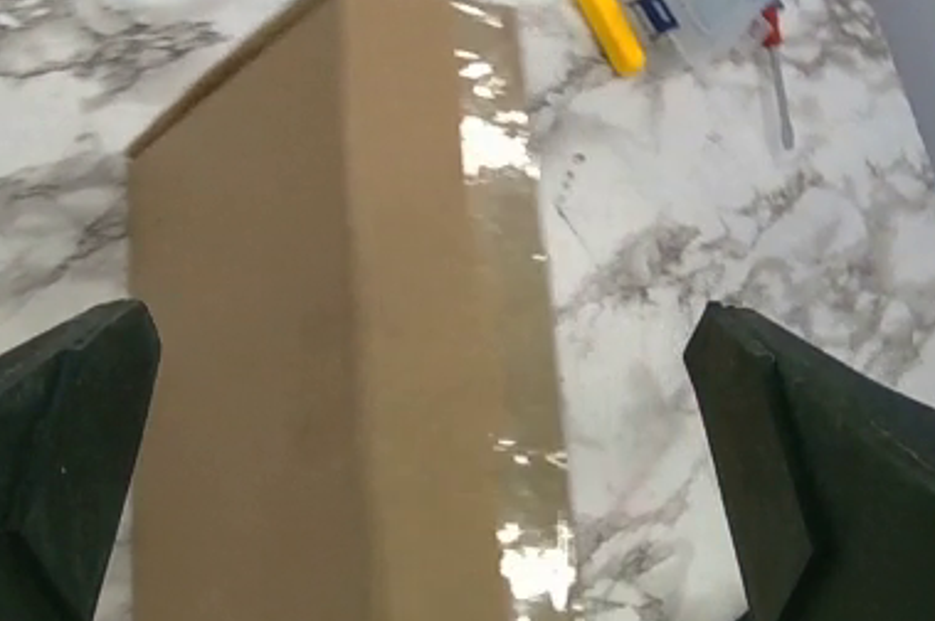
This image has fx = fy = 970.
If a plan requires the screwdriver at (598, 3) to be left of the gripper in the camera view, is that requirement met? no
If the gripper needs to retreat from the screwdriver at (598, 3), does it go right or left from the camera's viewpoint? left
